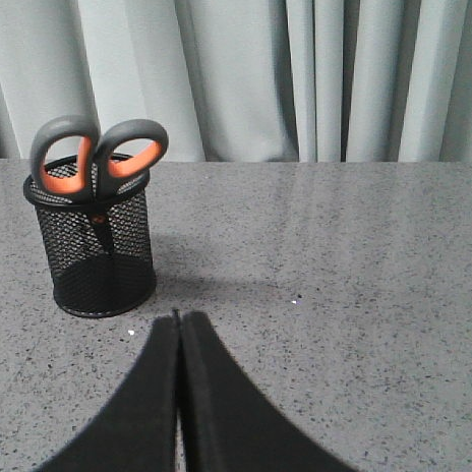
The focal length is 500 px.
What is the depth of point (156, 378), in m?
0.084
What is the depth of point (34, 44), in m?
0.603
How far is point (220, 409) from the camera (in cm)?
7.4
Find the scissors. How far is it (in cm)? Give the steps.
Position in the image: (77, 187)
Edge pixels: (35, 137), (124, 184)
Span in pixels = √((124 − 35)² + (184 − 137)²) = 101 px
Physical span ≈ 6.3 cm
Depth = focal length × physical span ÷ span in pixels = 500 × 6.3 ÷ 101 = 31.2 cm
